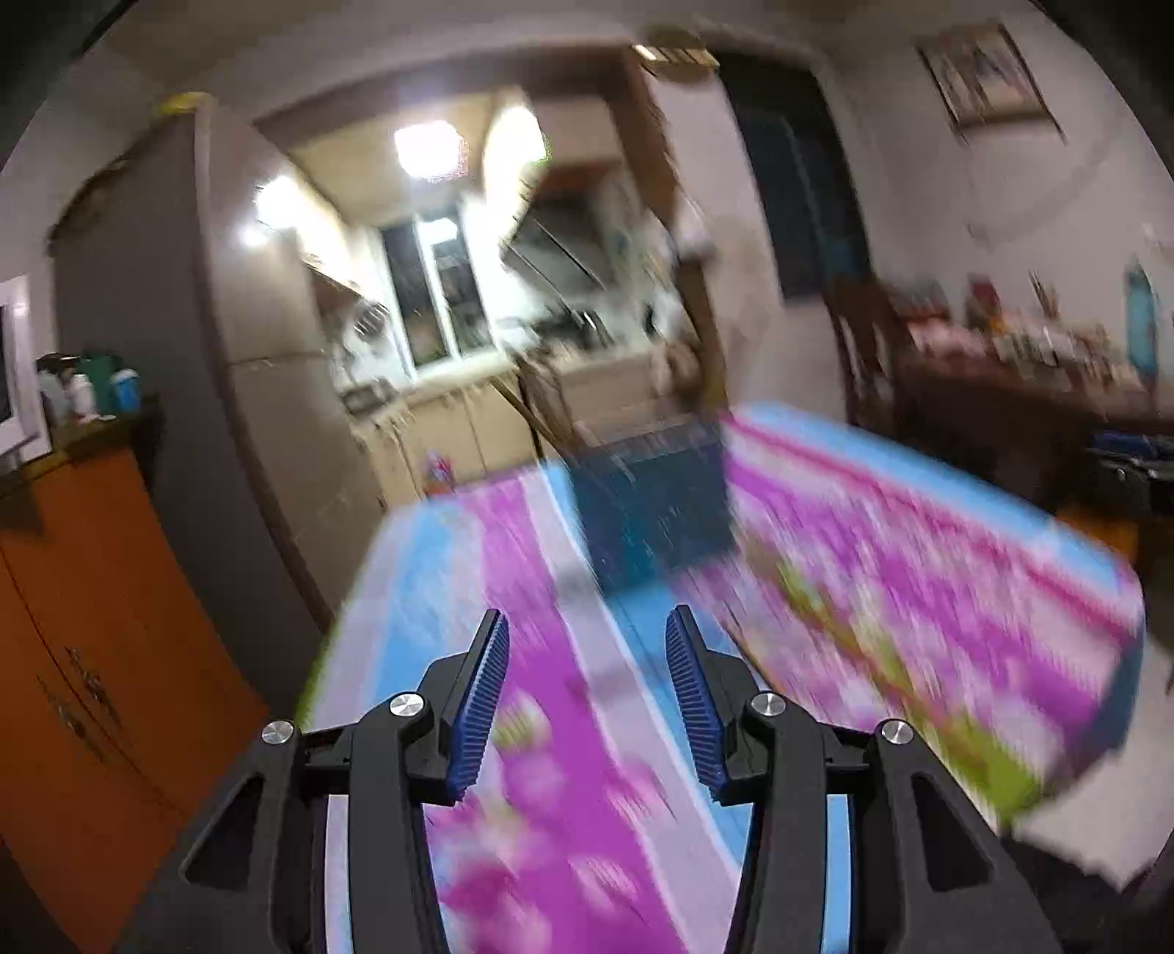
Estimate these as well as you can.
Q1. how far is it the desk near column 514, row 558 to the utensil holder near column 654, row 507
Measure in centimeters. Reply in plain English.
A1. The utensil holder near column 654, row 507 lies at a distance from the desk near column 514, row 558 of about 21 cm.

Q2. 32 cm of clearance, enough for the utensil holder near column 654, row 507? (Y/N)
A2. Y

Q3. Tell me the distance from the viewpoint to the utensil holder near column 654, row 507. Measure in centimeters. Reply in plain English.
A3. From where the picture was taken, the utensil holder near column 654, row 507 is about 39 cm away.

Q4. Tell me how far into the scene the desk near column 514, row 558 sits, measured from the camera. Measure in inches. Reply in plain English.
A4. The distance between the lens and the desk near column 514, row 558 is 21 in.

